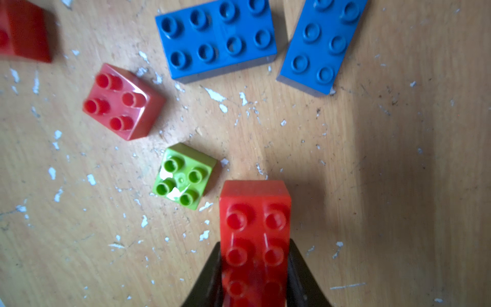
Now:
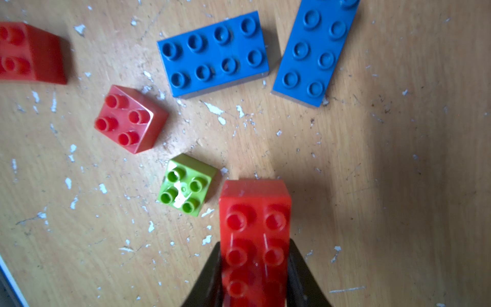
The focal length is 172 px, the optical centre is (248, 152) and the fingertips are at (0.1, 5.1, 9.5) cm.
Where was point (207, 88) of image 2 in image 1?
[210, 70]
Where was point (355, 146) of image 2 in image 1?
[361, 138]
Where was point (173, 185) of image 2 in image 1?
[170, 176]
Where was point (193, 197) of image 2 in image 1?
[191, 189]
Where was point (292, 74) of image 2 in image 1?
[301, 58]
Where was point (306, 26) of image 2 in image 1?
[318, 6]
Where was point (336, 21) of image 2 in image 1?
[349, 3]
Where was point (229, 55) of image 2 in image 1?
[235, 35]
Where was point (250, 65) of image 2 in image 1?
[257, 46]
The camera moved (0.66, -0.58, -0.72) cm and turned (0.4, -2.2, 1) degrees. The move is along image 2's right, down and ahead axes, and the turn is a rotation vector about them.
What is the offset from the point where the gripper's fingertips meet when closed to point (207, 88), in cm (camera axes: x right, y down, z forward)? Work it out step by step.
Same point in image 1: (210, 70)
Lens distortion: small
Corrected for the turn = (210, 70) rotated by (-0.4, 2.2, -1) degrees = (216, 73)
Shift in y = 73 - 88 = -15 px
Pixels from centre = 73 - 152 = -79 px
Depth = (focal length * move down - pixels from centre * move ahead) / shift = (172 * (-0.58) - (-79) * (-0.72)) / (-15) = (-99.76 - 56.88) / (-15) = -156.64 / (-15) = 10.4 cm
Right of the camera: about -2.5 cm
Down from the camera: about -3.7 cm
From the fingertips = (right, down, depth) - fingertips = (-2.5, -3.7, 10.4) - (0.1, 5.1, 9.5) = (-2.6, -8.8, 0.9) cm
Between the fingers? no
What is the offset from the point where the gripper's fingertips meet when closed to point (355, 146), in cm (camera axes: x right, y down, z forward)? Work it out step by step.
Same point in image 1: (361, 138)
Lens distortion: small, but non-square pixels can throw off triangulation
Depth by eye: about 13.1 cm
Right of the camera = (x - centre x) * depth / focal length = (355 - 248) * 13.1 / 172 = 8.1 cm
Down from the camera = (y - centre y) * depth / focal length = (146 - 152) * 13.1 / 172 = -0.5 cm
From the fingertips = (right, down, depth) - fingertips = (8.1, -0.5, 13.1) - (0.1, 5.1, 9.5) = (8.0, -5.6, 3.6) cm
Between the fingers? no
